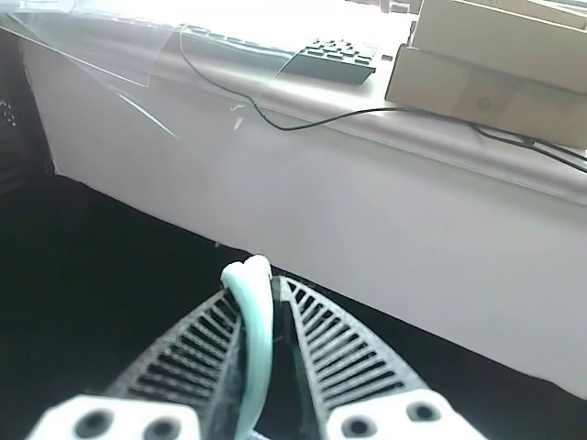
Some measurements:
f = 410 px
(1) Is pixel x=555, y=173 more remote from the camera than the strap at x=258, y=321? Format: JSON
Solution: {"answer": true}
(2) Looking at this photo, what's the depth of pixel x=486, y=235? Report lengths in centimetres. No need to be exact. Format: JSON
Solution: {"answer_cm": 41}
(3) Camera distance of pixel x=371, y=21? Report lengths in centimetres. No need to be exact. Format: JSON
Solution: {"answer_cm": 62}
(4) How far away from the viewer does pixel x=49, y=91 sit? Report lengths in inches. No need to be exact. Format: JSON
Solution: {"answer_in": 25}
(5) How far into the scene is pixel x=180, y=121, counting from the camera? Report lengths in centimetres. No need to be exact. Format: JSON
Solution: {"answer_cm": 52}
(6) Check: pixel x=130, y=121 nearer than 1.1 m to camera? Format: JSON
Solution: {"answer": true}
